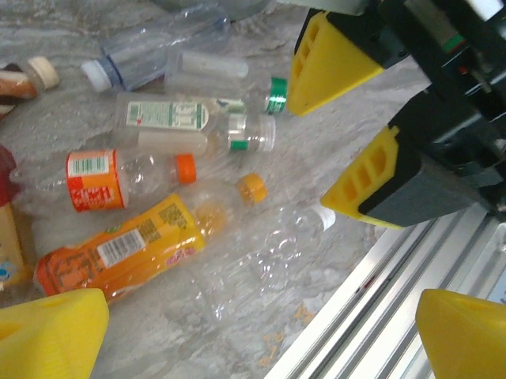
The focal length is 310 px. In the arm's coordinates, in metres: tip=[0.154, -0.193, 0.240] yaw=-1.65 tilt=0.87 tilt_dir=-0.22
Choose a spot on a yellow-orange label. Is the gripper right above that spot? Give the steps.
Yellow-orange label: pixel (115, 262)
Where the gripper would land: (225, 319)
Gap right in the image ≈ -0.092 m
Gap up in the image ≈ 0.041 m
Image right, in the arm's axes = (cos(yaw), sin(yaw)) = (cos(-1.65), sin(-1.65)) = (-0.079, -0.997)
Image up, in the arm's axes = (-sin(yaw), cos(yaw)) = (0.997, -0.079)
Move = gap right · image right + gap up · image up = -0.092 · (-0.079, -0.997) + 0.041 · (0.997, -0.079) = (0.048, 0.088) m
Target = tip + move = (0.154, -0.193) + (0.048, 0.088) = (0.202, -0.105) m
Distance to move = √(0.048² + 0.088²) = 0.100 m
Lined up (within 0.02 m)? 0.100 ≥ 0.02, so no
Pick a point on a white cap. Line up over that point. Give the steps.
White cap: pixel (92, 69)
Where the gripper would land: (225, 319)
Gap right in the image ≈ -0.154 m
Gap up in the image ≈ 0.245 m
Image right, in the arm's axes = (cos(yaw), sin(yaw)) = (cos(-1.65), sin(-1.65)) = (-0.079, -0.997)
Image up, in the arm's axes = (-sin(yaw), cos(yaw)) = (0.997, -0.079)
Move = gap right · image right + gap up · image up = -0.154 · (-0.079, -0.997) + 0.245 · (0.997, -0.079) = (0.256, 0.134) m
Target = tip + move = (0.154, -0.193) + (0.256, 0.134) = (0.410, -0.059) m
Distance to move = √(0.256² + 0.134²) = 0.289 m
Lined up before moving (within 0.02 m)? 0.289 ≥ 0.02, so no
